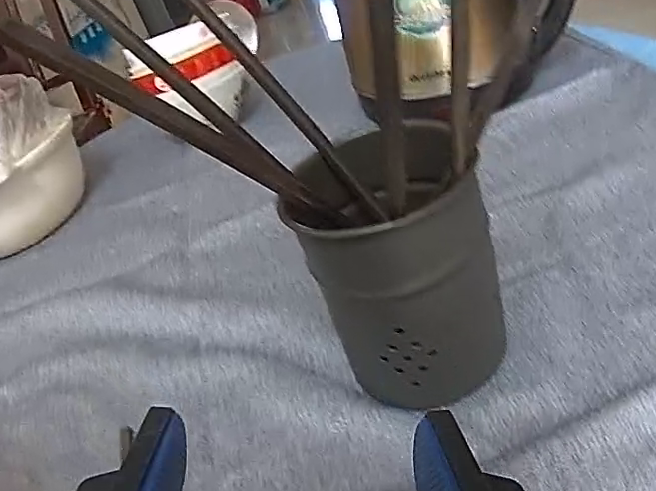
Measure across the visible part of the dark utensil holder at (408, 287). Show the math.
Physical size ≈ 7.0 cm
Edges: (328, 310), (491, 234)
Apparent size = √((491 - 328)² + (310 - 234)²) = 180 px
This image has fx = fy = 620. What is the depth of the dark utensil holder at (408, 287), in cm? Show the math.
Depth = focal length × physical size / apparent size = 620 × 7.0 / 180 = 24.1 cm
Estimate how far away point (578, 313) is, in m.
0.27
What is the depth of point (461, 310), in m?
0.23
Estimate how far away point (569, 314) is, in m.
0.27
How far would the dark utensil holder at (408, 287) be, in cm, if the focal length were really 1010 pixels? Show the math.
Depth = focal length × physical size / apparent size = 1010 × 7.0 / 180 = 39.3 cm
